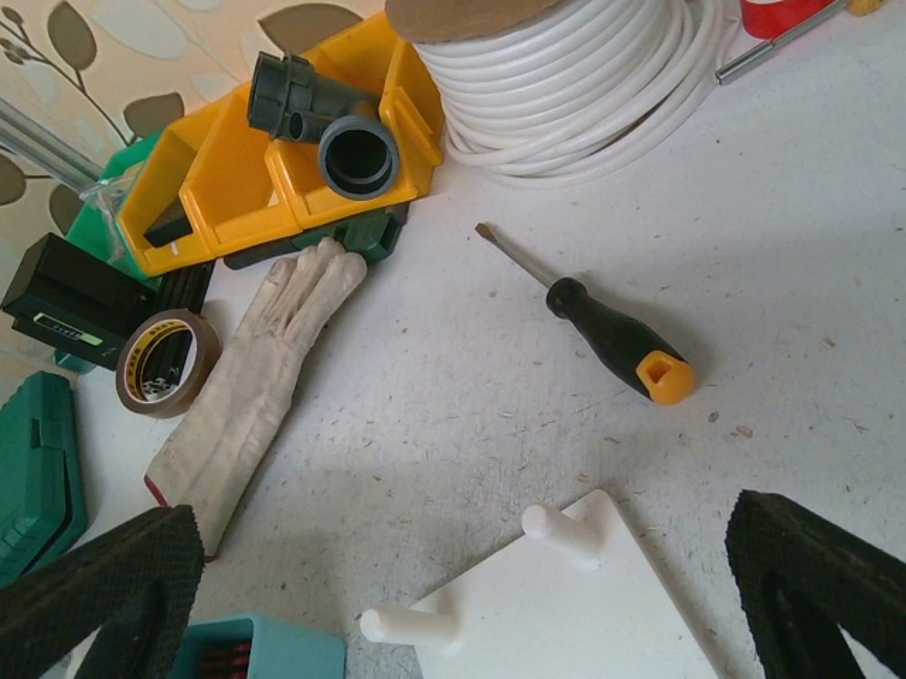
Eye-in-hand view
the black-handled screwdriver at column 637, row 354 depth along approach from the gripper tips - 6.4 inches
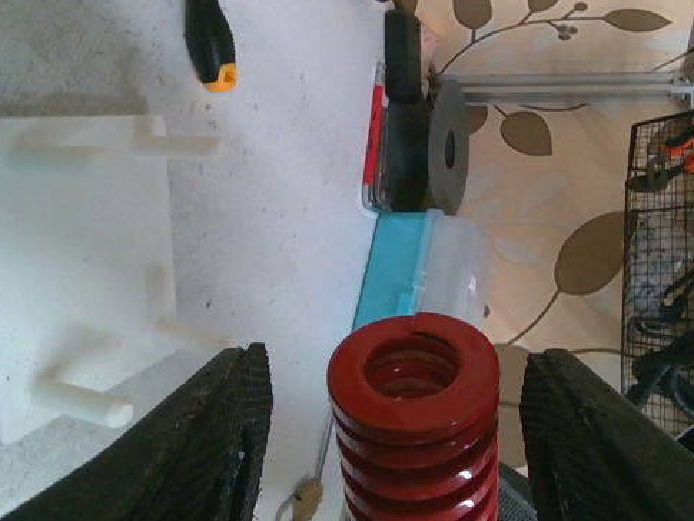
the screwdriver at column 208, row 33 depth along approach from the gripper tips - 12.7 inches
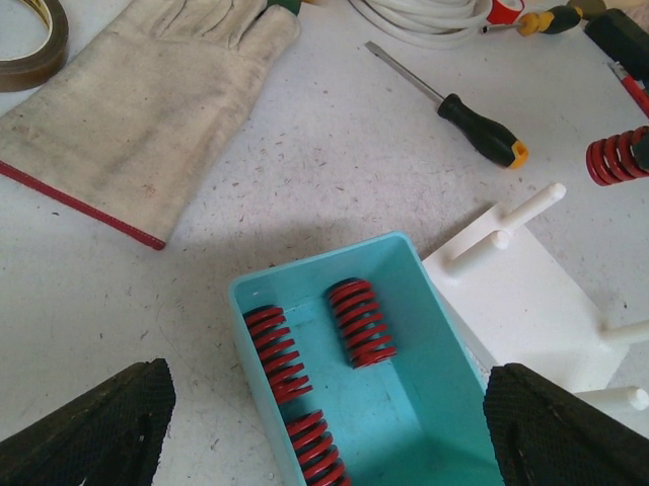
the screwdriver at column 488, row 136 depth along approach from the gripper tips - 12.5 inches
